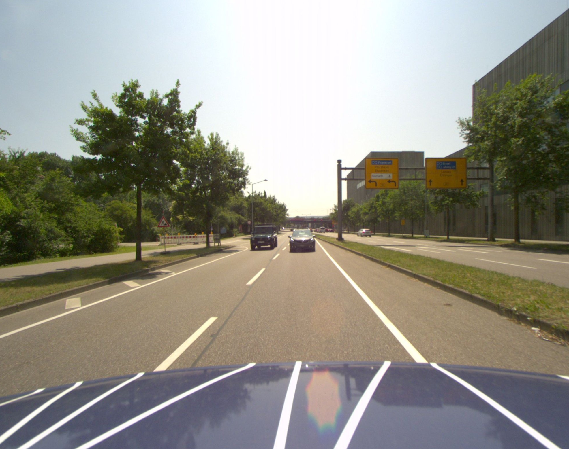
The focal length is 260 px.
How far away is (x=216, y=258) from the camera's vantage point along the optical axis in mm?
15841

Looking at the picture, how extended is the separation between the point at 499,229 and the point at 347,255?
1132 inches

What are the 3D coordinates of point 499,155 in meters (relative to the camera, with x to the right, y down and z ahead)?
(18.63, -5.96, 21.76)

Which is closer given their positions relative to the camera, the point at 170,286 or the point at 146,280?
the point at 170,286

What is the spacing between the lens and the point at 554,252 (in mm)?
16318

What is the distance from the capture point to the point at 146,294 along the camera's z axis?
7416 mm

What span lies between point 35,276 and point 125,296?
5.78 meters

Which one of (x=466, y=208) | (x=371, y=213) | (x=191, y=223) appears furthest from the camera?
(x=371, y=213)

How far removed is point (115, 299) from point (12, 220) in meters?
14.9

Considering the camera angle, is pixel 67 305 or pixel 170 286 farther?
pixel 170 286

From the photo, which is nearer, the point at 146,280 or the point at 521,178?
the point at 146,280

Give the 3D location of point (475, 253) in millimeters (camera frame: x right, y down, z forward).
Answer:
(11676, 1779, 15302)

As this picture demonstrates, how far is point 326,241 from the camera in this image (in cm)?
2746

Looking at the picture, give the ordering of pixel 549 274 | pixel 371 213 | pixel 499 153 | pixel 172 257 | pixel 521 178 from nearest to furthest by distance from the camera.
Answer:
1. pixel 549 274
2. pixel 172 257
3. pixel 521 178
4. pixel 499 153
5. pixel 371 213

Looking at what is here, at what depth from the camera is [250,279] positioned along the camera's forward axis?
8.92 metres

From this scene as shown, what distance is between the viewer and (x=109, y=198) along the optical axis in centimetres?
1057

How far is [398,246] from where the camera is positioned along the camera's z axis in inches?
839

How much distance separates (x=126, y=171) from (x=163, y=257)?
6570mm

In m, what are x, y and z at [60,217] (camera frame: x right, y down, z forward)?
(-16.76, -0.49, 20.81)

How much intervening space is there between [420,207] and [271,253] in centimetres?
2901

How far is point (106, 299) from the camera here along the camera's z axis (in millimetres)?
7014

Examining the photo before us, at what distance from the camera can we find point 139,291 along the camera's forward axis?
789 cm

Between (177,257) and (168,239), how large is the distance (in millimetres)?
20636
